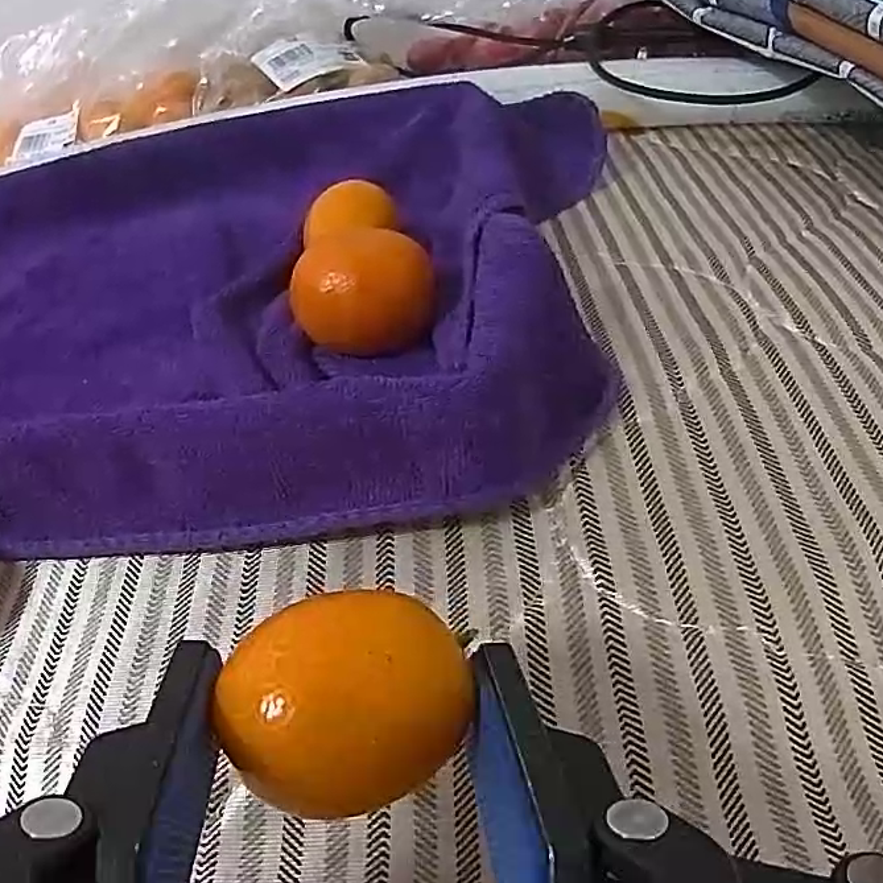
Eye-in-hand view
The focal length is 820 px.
Operator: Which way should I slide the picture under the crop box to centre the purple towel at column 103, row 379, right or left?
Robot: right
Operator: If air were blown at the purple towel at column 103, row 379 from the outside inward toward the photo's middle, which way would the purple towel at column 103, row 379 be pushed, right or left?
Robot: right
